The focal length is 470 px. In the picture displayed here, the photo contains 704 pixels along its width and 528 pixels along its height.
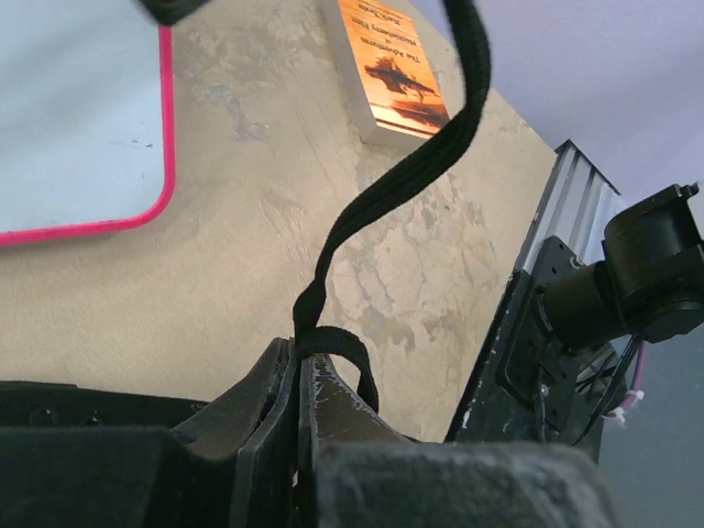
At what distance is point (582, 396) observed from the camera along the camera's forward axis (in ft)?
1.35

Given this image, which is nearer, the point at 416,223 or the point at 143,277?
the point at 143,277

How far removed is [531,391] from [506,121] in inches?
13.34

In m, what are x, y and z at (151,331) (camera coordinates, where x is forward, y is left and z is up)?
(0.247, 0.108, -0.036)

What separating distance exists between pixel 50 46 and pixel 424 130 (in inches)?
12.50

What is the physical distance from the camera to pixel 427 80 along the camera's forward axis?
0.48 metres

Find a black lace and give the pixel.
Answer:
(402,177)

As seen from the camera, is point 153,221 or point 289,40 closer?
point 153,221

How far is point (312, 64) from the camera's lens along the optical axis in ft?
1.39

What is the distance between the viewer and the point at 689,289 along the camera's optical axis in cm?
31.9

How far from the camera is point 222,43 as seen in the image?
0.37 m

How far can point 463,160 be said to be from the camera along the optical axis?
1.606 ft

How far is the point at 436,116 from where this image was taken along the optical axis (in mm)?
459

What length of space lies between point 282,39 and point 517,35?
31.4 centimetres

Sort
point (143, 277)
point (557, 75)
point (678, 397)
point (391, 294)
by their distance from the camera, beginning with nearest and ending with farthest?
1. point (143, 277)
2. point (391, 294)
3. point (678, 397)
4. point (557, 75)

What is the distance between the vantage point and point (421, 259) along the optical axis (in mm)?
390

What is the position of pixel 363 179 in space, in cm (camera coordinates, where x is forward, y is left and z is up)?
(39.3, -0.9, 6.9)

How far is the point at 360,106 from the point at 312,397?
36.2cm
